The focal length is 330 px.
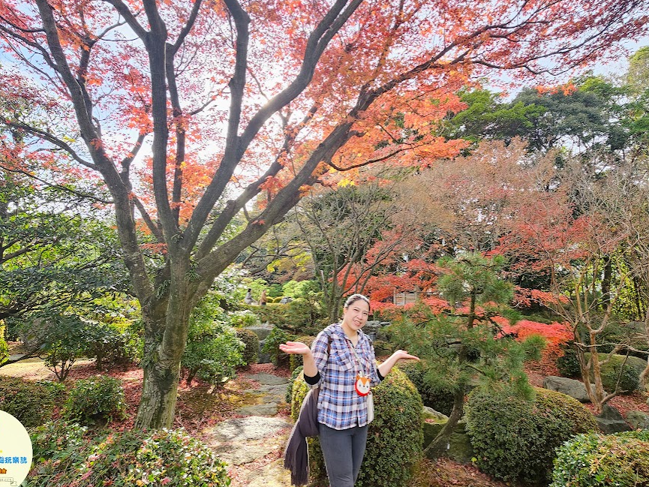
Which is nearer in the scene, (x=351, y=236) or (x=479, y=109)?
(x=351, y=236)

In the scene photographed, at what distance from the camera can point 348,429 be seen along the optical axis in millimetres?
2272

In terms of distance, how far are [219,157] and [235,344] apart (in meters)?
3.57

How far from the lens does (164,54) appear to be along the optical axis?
337 centimetres

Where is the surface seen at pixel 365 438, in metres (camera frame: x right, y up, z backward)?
(0.29, -1.35, -2.32)

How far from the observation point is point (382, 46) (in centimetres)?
404

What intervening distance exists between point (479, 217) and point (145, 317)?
839 cm

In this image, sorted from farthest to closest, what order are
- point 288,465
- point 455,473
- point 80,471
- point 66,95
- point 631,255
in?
1. point 631,255
2. point 66,95
3. point 455,473
4. point 288,465
5. point 80,471

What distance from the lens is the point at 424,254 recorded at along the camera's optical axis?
943cm

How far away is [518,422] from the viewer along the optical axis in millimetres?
3930

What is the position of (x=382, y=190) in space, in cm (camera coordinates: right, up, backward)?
(150, 138, -846)

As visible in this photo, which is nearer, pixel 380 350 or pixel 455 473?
pixel 455 473

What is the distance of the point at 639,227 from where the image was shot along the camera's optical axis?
6.11 metres

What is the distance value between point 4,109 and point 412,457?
7.26m

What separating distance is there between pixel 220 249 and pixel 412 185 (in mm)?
5866

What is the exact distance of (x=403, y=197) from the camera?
8.04m

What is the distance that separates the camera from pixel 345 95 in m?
4.17

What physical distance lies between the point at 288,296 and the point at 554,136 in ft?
43.7

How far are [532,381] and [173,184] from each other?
8.85 m

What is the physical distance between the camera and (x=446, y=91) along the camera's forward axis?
15.0ft

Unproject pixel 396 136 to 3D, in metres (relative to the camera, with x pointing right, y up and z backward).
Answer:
(1.13, 1.67, -5.10)

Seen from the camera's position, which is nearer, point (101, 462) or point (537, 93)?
point (101, 462)

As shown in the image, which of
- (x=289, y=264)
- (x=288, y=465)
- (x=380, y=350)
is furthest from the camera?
(x=289, y=264)
